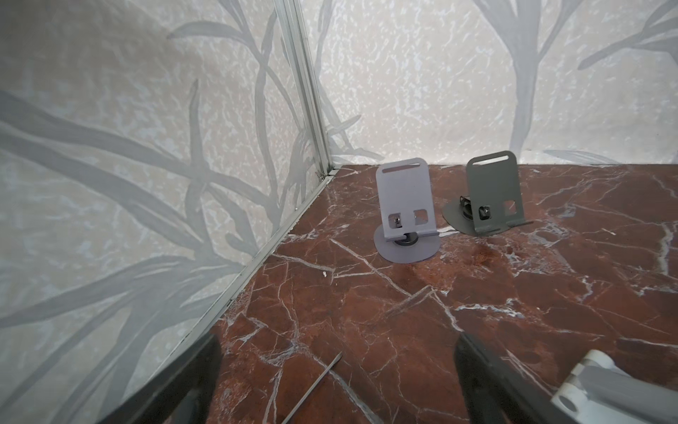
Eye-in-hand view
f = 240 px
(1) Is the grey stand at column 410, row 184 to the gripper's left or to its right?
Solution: Right.
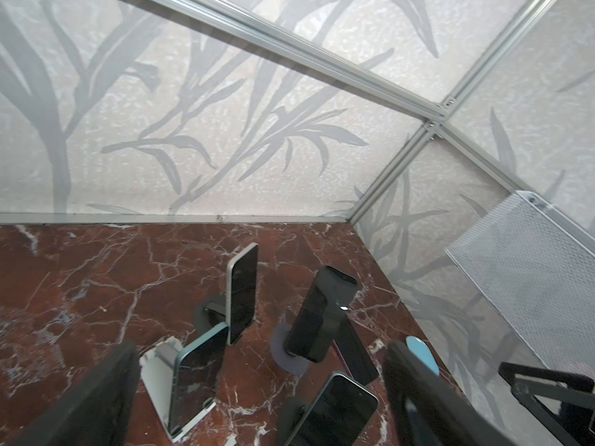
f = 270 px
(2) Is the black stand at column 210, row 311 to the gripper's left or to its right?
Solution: Left.
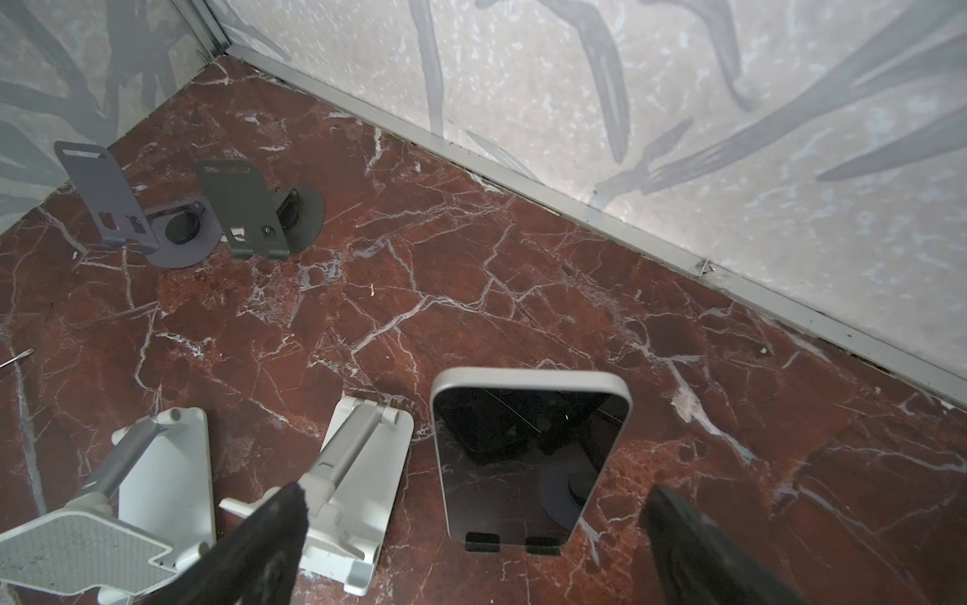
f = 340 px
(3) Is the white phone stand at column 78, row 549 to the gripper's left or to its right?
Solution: Left.
